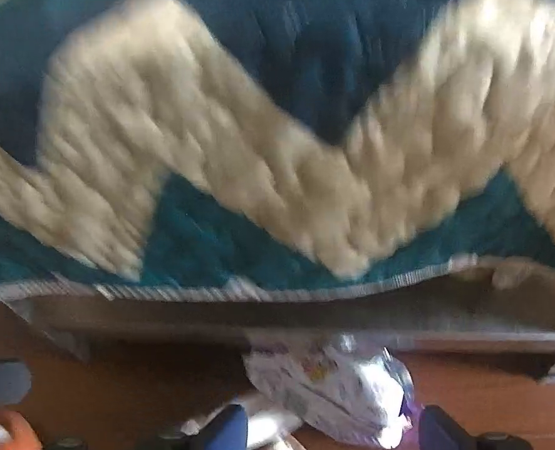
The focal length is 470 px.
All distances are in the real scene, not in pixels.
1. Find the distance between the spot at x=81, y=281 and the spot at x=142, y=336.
0.135 m.
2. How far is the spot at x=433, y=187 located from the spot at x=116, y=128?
0.138 m.
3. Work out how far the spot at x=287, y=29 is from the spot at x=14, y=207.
0.180 m.
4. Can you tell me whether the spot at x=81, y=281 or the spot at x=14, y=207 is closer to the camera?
The spot at x=14, y=207.
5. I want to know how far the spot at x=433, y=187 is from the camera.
0.193 m.
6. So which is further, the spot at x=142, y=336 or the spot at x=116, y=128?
The spot at x=142, y=336.
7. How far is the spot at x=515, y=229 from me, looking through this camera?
0.224 m.
